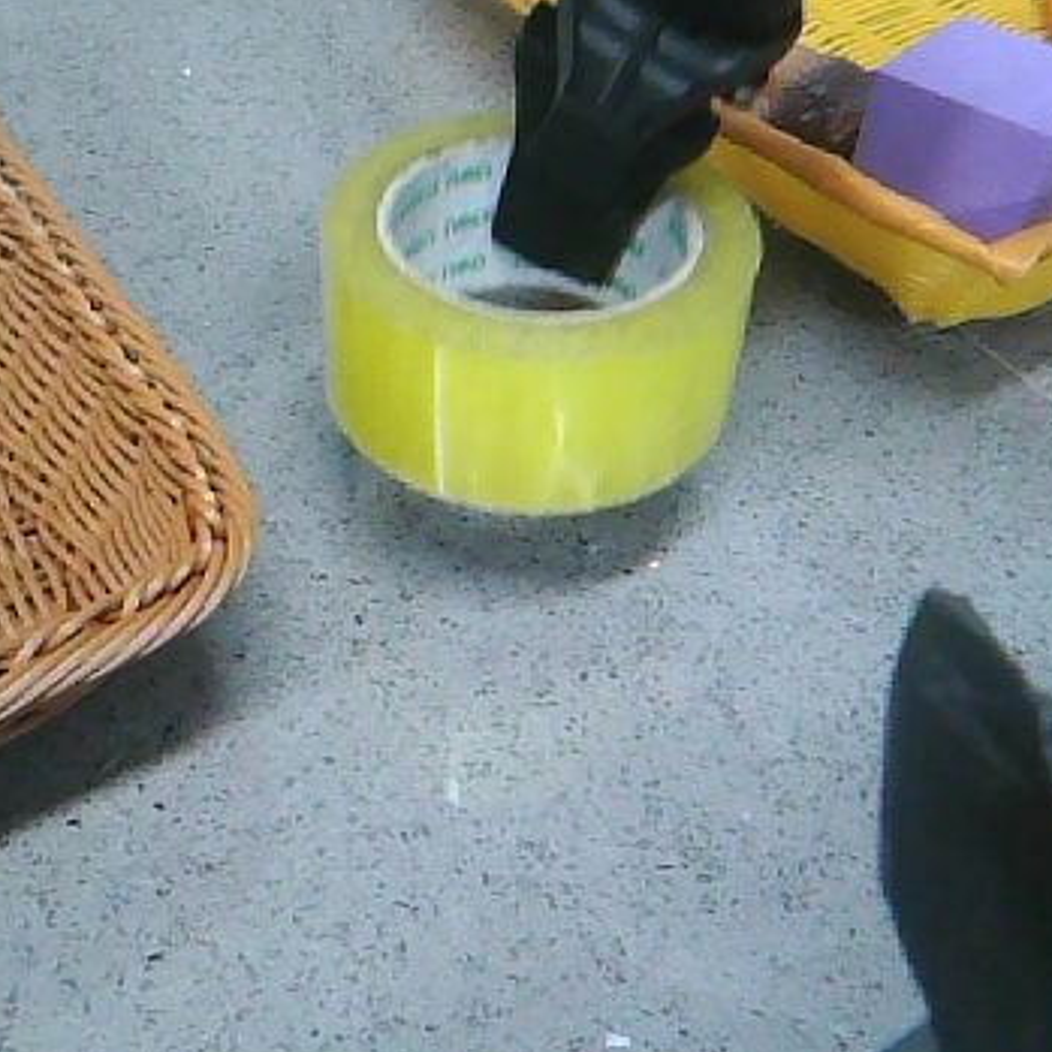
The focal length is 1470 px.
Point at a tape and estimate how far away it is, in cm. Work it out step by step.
Position in the image: (510, 387)
Opposite edges: (323, 275), (737, 367)
Size in the image = sqrt((737 - 323)**2 + (367 - 275)**2) = 424 px
Physical size ~ 10.8 cm
Depth = focal length * physical size / size in the image = 1470 * 10.8 / 424 = 37.4 cm
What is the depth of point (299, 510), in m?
0.42
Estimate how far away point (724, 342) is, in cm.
37.1
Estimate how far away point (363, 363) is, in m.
0.37
